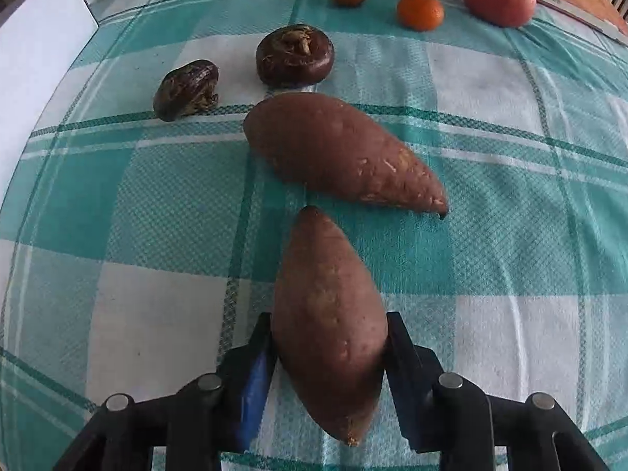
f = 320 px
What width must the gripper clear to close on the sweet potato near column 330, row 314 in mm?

39 millimeters or so.

